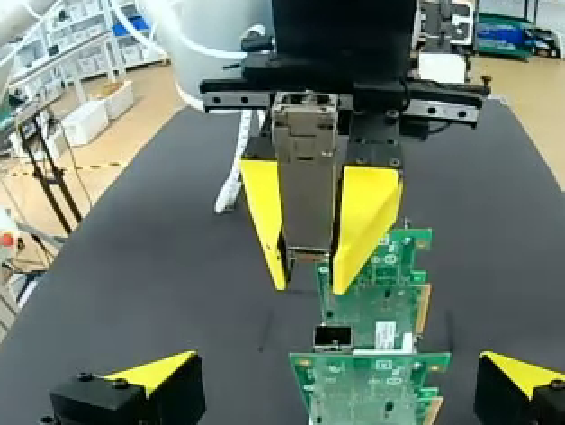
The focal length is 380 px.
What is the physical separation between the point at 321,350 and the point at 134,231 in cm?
40.0

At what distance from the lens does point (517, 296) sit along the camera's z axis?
0.303m

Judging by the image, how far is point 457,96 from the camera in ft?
0.517

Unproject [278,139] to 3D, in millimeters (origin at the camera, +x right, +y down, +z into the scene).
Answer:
(-1, -16, 84)

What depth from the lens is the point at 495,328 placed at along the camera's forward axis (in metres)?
0.283

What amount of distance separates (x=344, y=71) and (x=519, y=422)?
154mm

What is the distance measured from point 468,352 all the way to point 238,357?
0.645 feet

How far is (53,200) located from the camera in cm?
156.8

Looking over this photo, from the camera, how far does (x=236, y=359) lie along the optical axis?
312 mm

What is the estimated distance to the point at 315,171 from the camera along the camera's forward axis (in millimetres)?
89

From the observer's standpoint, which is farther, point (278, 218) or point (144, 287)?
point (144, 287)

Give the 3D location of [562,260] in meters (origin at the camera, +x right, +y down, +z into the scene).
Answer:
(0.293, 0.050, 0.320)

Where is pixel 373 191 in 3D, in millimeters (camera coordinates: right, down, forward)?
(28, -7, 116)

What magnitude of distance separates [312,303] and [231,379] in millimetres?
103

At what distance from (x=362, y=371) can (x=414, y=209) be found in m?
0.312

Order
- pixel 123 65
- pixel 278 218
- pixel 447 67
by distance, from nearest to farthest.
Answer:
pixel 278 218
pixel 447 67
pixel 123 65

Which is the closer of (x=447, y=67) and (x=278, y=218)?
(x=278, y=218)

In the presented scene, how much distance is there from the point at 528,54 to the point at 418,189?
361.0 cm

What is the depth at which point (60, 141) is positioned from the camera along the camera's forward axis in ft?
8.985

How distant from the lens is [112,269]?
1.411ft

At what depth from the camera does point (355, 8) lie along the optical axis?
15.1 cm

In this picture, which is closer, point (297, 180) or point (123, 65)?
point (297, 180)

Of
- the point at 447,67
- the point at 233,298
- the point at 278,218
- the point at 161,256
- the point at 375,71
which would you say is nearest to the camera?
the point at 278,218
